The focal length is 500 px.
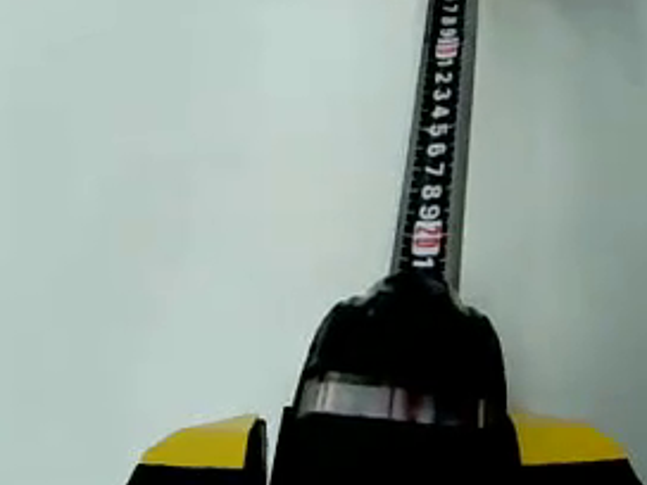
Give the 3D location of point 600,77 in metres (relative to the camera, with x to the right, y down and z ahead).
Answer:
(0.140, -0.082, 0.220)

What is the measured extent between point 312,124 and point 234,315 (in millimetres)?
93

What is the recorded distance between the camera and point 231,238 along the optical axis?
8.16 inches

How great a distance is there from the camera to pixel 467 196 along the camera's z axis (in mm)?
202

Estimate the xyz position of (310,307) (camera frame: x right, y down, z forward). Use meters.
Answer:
(-0.005, 0.025, 0.191)

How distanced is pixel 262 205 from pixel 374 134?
59 mm

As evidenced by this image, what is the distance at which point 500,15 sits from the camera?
24.5cm

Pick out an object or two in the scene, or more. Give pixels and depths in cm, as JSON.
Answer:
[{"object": "black tape measure case", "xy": [388, 383], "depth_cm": 8.9}]

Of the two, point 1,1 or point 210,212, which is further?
point 1,1

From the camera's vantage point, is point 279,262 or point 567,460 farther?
point 279,262

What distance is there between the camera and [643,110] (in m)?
0.21

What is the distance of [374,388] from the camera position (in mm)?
88

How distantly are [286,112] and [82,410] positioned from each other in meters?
0.16

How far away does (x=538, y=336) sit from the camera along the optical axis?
6.84 inches

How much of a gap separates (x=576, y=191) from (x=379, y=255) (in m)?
0.09

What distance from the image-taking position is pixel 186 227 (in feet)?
0.70

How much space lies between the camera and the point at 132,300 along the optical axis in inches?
7.90

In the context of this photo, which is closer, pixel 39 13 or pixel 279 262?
pixel 279 262
